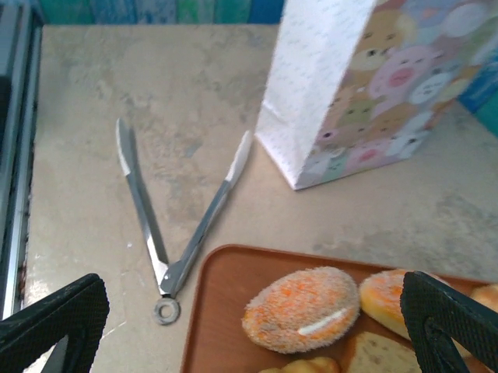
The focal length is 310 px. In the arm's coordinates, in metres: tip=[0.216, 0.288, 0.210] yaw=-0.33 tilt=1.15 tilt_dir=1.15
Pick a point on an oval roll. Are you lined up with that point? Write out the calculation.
Oval roll: pixel (299, 310)
Going straight down, the gripper lands at: (208, 369)
Gap right in the image ≈ 0.067 m
Gap up in the image ≈ 0.037 m
Image right, in the arm's axes = (cos(yaw), sin(yaw)) = (cos(-0.33), sin(-0.33)) = (0.946, -0.324)
Image up, in the arm's axes = (-sin(yaw), cos(yaw)) = (0.324, 0.946)
Move = gap right · image right + gap up · image up = 0.067 · (0.946, -0.324) + 0.037 · (0.324, 0.946) = (0.075, 0.013) m
New position = tip + move = (0.216, 0.288) + (0.075, 0.013) = (0.291, 0.301) m
Length of the move = √(0.075² + 0.013²) = 0.076 m
Lined up (within 0.02 m)? 0.076 ≥ 0.02, so no
